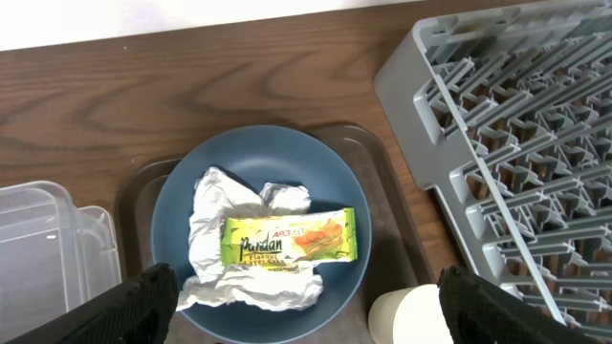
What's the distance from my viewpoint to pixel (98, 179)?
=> 321 millimeters.
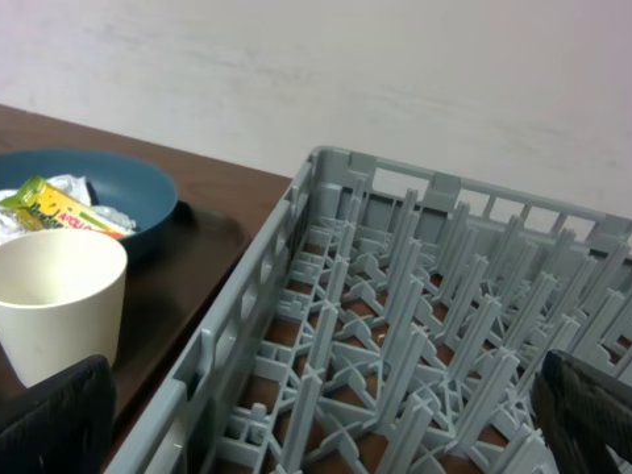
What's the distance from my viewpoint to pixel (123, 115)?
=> 646 millimeters.
